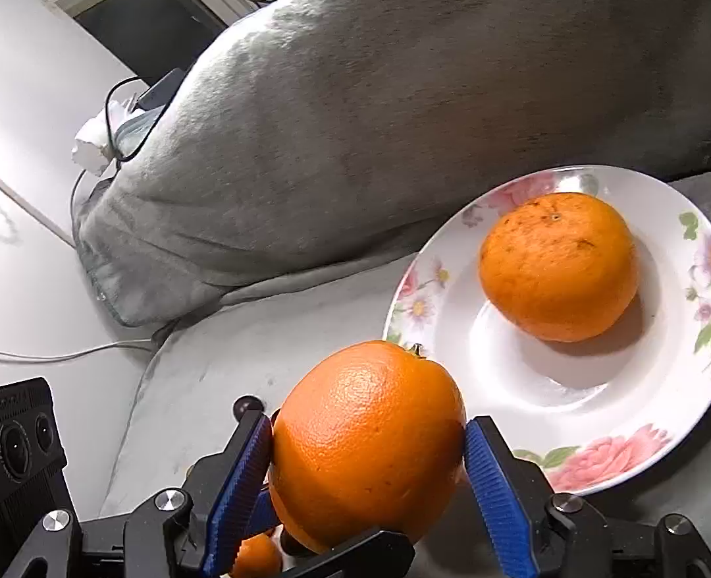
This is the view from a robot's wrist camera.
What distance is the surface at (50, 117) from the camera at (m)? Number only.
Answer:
0.439
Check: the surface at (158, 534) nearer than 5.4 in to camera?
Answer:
Yes.
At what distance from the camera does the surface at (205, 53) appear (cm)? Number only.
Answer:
23.3
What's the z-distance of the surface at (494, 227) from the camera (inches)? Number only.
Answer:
7.0
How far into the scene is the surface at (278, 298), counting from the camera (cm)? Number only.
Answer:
38.4
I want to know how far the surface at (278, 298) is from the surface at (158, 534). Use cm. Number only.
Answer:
33.0
